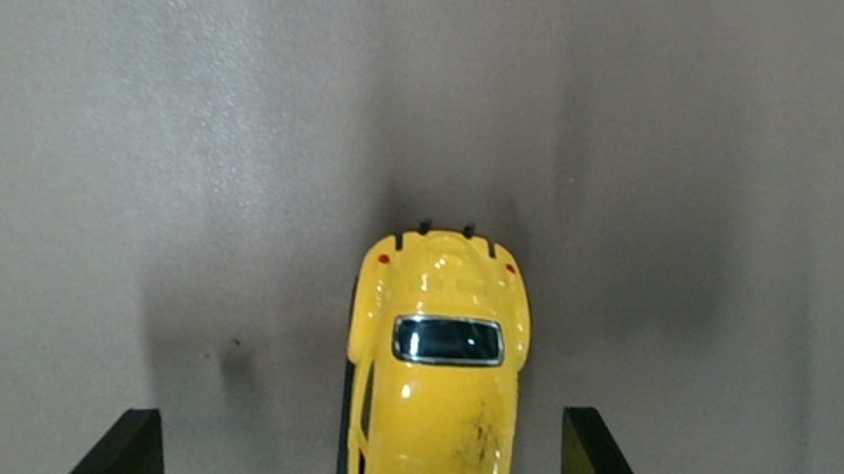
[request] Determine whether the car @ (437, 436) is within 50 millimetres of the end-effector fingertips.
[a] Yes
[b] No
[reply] [a] Yes
